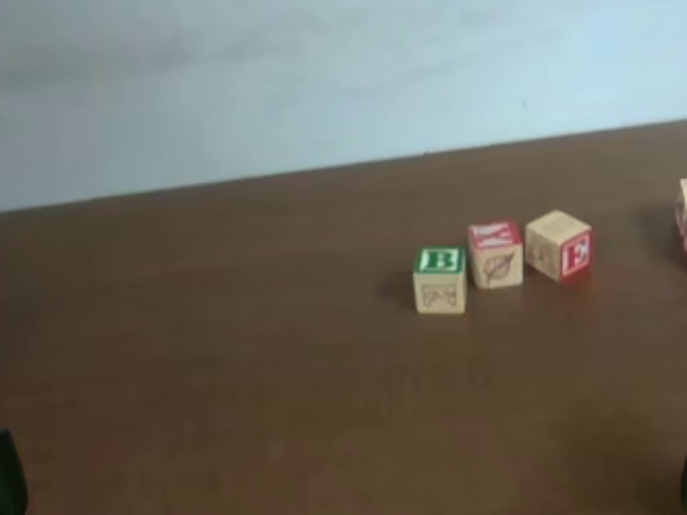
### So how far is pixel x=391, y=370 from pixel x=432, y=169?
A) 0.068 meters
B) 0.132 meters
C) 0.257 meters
C)

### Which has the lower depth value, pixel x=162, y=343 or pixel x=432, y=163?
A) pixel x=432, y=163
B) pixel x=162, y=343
B)

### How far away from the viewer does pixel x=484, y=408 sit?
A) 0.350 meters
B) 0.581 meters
A)

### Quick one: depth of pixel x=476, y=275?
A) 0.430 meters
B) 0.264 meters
A)

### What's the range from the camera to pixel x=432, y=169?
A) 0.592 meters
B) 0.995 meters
A)

